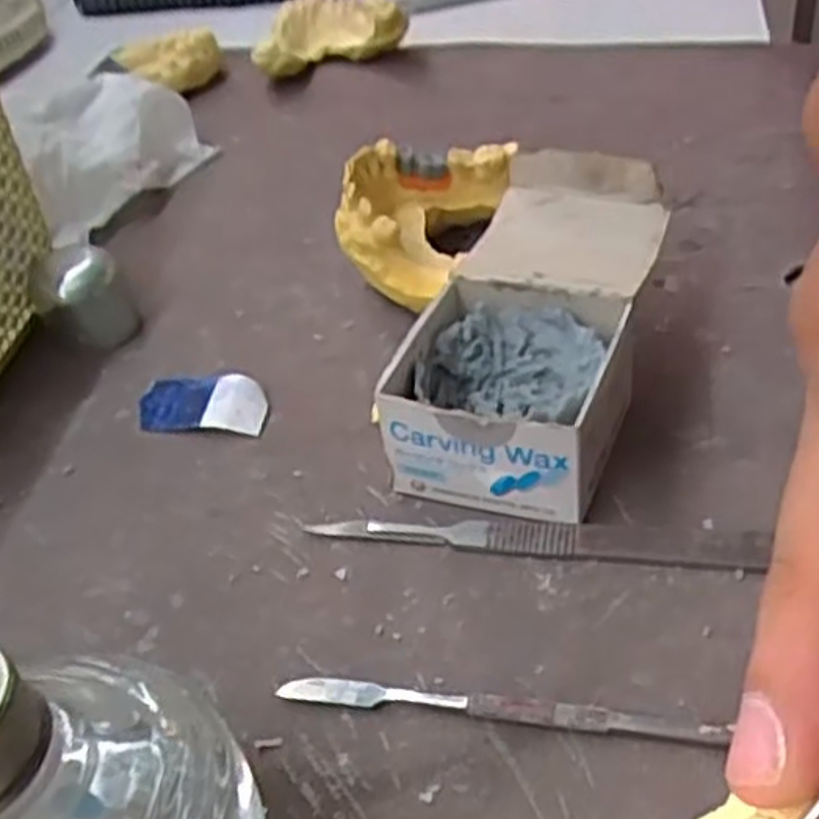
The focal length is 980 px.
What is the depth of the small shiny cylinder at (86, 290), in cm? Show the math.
Edges: (33, 298), (135, 298)
Real size ≈ 3.4 cm
Size in pixels = 135 - 33 = 102 px
Depth = focal length · real size / size in pixels = 980 · 3.4 / 102 = 32.7 cm
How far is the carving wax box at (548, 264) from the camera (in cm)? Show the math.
Edges: (555, 150), (476, 511)
Real size ≈ 10.6 cm
Size in pixels = √((555 - 476)² + (511 - 150)²) = 370 px
Depth = focal length · real size / size in pixels = 980 · 10.6 / 370 = 28.1 cm
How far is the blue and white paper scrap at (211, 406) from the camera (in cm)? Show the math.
Edges: (139, 400), (269, 406)
Real size ≈ 4.0 cm
Size in pixels = √((269 - 139)² + (406 - 400)²) = 130 px
Depth = focal length · real size / size in pixels = 980 · 4.0 / 130 = 30.2 cm
